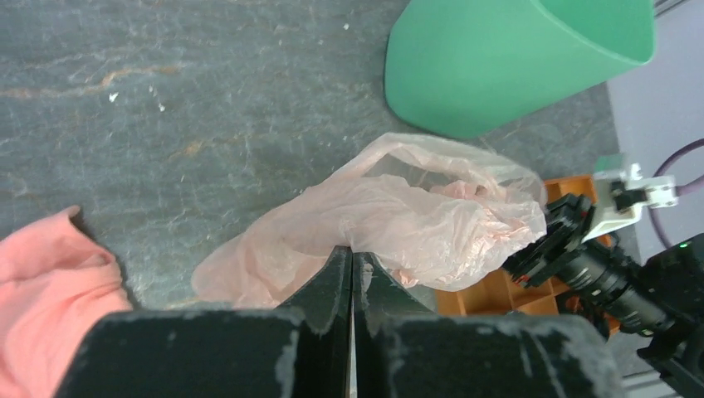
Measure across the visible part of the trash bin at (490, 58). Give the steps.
True span ≈ 28.6 cm
Edges: (385, 69), (629, 69)
Span in pixels = 629 - 385 = 244 px
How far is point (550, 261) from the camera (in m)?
0.358
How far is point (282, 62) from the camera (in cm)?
47.8
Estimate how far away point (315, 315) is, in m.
0.074
